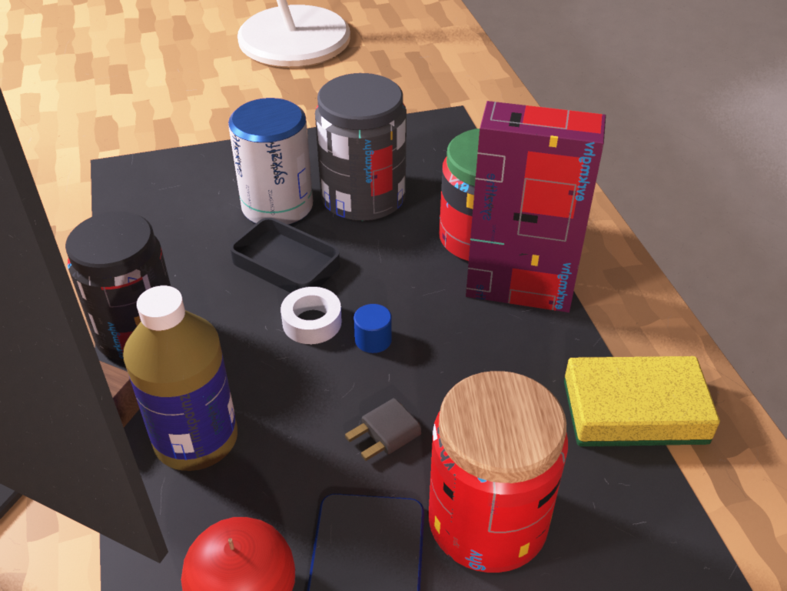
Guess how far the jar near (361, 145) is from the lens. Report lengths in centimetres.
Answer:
Close to 80.8 cm.
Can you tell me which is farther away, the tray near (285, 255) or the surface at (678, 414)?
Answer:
The tray near (285, 255) is deeper.
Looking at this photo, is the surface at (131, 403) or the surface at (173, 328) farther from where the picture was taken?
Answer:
Looks like the surface at (131, 403).
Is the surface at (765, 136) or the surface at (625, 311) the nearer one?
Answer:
Closer: the surface at (625, 311)
